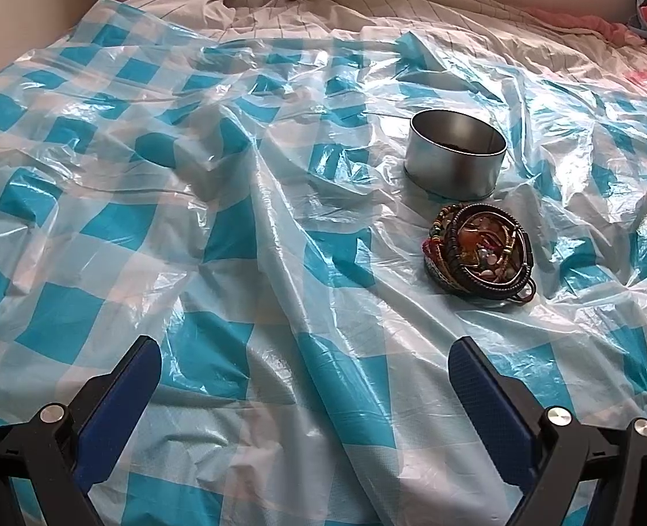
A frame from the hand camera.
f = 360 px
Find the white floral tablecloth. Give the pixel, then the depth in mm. I can't tell, because I don't see any white floral tablecloth.
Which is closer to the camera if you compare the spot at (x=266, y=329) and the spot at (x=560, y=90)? The spot at (x=266, y=329)
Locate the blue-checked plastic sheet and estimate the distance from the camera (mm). (x=189, y=211), 284 mm
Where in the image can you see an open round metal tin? (x=455, y=161)
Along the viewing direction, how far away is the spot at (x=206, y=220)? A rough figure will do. Approx. 281 mm
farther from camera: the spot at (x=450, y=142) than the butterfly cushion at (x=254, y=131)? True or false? I don't see any butterfly cushion in this image.
